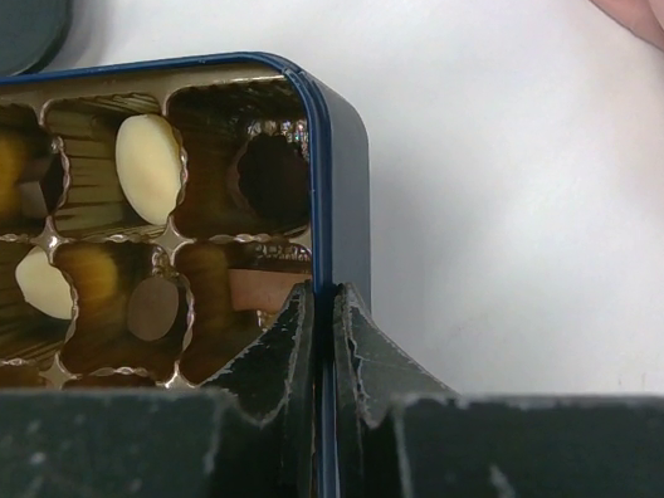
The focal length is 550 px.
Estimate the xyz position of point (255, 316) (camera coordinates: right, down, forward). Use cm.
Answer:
(-2.7, 2.4, 19.3)

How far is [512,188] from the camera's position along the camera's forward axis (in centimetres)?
26.5

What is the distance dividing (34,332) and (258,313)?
3.35 inches

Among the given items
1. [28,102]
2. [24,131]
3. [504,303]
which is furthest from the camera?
[504,303]

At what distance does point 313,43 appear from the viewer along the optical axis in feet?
0.907

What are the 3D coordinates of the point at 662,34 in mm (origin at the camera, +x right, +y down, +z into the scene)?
(163, -106, 263)

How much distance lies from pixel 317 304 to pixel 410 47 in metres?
0.190

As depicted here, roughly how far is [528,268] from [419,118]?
0.090m

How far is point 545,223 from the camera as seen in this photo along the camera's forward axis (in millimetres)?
262

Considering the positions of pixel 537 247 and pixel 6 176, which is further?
pixel 537 247

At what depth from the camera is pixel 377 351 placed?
9.5 cm

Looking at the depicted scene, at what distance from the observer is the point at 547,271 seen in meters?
0.259

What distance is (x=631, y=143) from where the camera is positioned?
0.267 meters

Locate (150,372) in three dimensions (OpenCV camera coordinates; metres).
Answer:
(-0.063, 0.043, 0.188)

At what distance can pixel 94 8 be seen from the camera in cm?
28.1

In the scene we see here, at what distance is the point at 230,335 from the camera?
188mm

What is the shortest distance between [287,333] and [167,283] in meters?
0.103

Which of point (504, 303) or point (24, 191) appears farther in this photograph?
point (504, 303)

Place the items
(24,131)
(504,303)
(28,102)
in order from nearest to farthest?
(28,102), (24,131), (504,303)

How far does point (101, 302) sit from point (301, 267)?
7.2cm

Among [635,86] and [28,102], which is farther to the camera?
[635,86]

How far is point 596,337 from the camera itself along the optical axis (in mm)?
255

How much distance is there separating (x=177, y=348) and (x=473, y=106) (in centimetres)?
18.3
